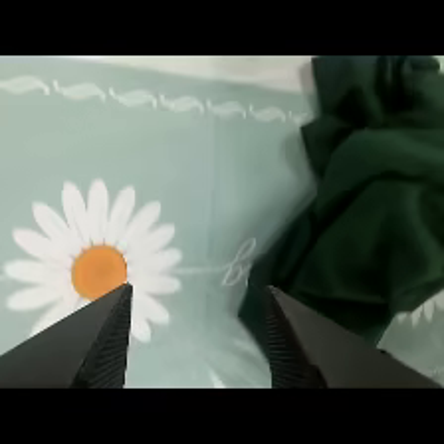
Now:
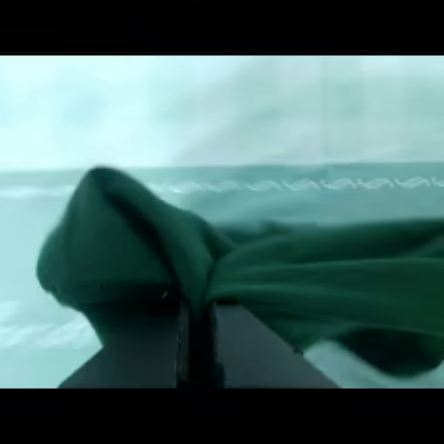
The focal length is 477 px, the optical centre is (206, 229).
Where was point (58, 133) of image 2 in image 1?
out of view
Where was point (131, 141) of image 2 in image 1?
out of view
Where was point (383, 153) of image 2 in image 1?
[264, 77]
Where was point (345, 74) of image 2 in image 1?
out of view
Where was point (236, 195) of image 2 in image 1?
[83, 105]
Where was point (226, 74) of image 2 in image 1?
out of view
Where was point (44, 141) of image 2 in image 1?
out of view
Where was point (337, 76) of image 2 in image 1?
out of view
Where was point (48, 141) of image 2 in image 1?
out of view
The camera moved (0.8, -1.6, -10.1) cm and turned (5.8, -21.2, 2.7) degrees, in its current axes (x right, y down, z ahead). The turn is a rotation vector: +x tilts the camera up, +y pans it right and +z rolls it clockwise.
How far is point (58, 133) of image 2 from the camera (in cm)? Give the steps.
Same point in image 1: out of view, so can't triangulate
Depth ≈ 41.1 cm
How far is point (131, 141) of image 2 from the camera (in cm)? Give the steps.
Same point in image 1: out of view, so can't triangulate
Depth ≈ 41.6 cm
